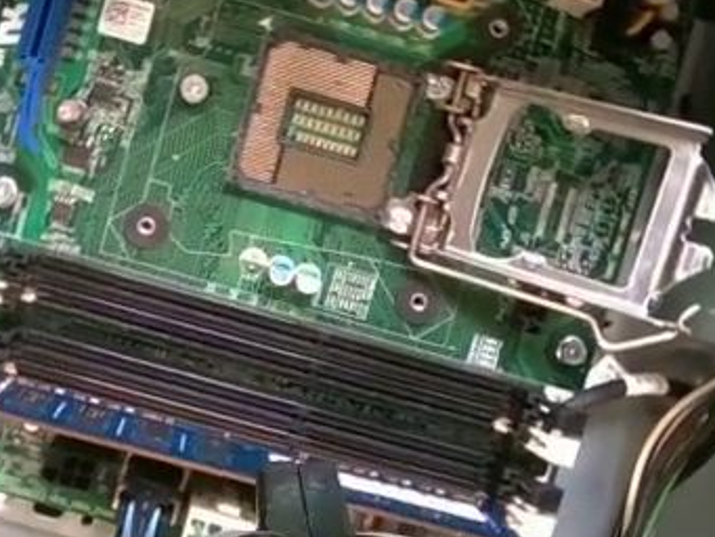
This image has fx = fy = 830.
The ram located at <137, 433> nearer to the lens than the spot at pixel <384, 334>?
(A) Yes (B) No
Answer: (A) Yes
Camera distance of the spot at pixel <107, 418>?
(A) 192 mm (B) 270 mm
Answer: (A) 192 mm
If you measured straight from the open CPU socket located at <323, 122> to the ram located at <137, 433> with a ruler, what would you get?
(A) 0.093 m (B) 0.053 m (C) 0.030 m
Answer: (A) 0.093 m
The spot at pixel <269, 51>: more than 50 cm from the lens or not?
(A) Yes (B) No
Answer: (B) No
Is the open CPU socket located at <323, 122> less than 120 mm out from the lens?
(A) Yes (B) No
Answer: (B) No
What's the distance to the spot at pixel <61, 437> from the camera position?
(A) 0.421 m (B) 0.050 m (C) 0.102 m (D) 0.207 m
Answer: (D) 0.207 m
